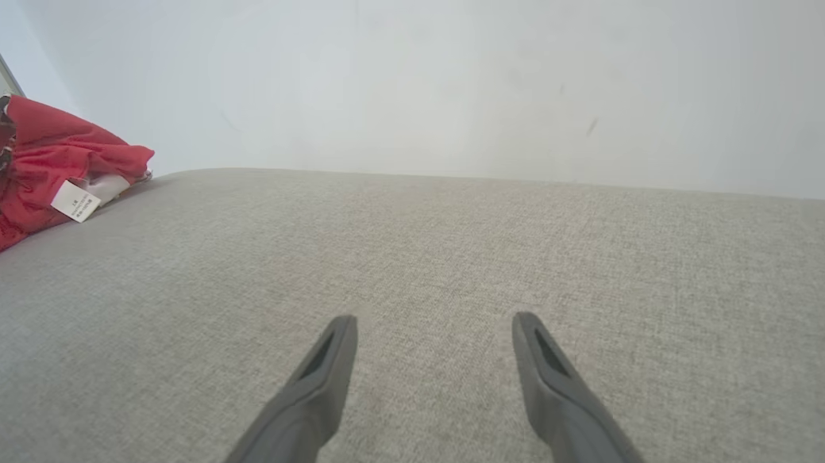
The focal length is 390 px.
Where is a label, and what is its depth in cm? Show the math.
Location: (75, 200)
Endpoints: (58, 192), (92, 212)
Apparent span = sqrt((92 - 58)^2 + (212 - 192)^2) = 39 px
Actual span ≈ 3.3 cm
Distance from the camera = focal length * actual span / apparent span = 390 * 3.3 / 39 = 33.0 cm
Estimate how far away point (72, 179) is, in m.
0.322
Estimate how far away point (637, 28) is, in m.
0.329
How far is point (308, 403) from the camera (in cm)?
8.1
